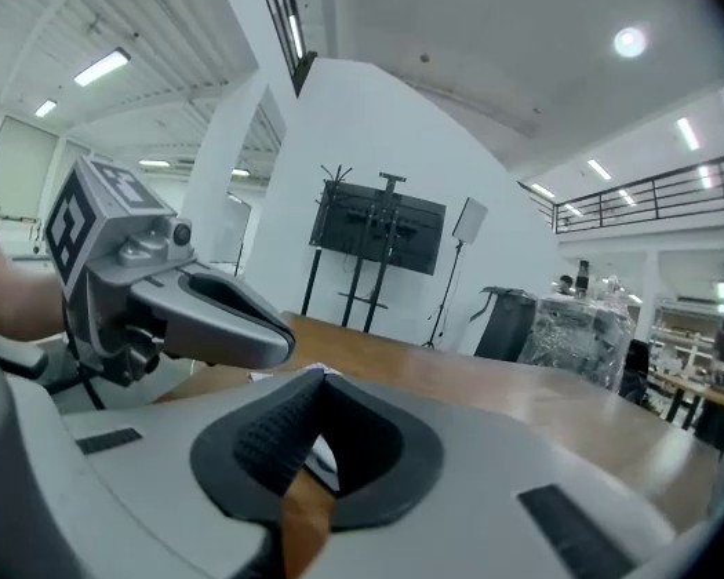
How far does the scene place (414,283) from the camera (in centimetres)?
225.6

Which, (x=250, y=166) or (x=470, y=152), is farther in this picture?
(x=250, y=166)

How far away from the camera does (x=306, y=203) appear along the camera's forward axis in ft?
6.62

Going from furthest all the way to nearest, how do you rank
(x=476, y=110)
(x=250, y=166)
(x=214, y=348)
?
(x=476, y=110), (x=250, y=166), (x=214, y=348)

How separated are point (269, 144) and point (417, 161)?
227.0 cm

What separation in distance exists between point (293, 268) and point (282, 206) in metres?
0.69

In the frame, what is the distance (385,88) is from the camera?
1.92 m

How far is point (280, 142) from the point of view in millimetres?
2193

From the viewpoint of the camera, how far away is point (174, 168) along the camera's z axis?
3125mm

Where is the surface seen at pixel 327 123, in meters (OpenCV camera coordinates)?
(-0.329, -1.868, 1.911)

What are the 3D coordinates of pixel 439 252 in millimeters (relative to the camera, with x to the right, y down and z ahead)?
(850, -387, 2241)

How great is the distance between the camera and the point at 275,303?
213.1 cm

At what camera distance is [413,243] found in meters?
1.86

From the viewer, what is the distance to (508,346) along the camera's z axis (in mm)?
1607

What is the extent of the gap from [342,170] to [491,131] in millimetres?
5135

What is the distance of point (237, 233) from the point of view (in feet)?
8.17

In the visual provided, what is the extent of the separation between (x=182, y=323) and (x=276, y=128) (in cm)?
272.6

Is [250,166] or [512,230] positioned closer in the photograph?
[512,230]

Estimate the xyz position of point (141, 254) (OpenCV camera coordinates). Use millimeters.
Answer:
(-137, -19, 86)

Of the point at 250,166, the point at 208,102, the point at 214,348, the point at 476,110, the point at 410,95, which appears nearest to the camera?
the point at 214,348

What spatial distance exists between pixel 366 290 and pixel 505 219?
1930 millimetres

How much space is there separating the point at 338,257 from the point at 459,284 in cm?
138.9

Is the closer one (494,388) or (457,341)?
(494,388)
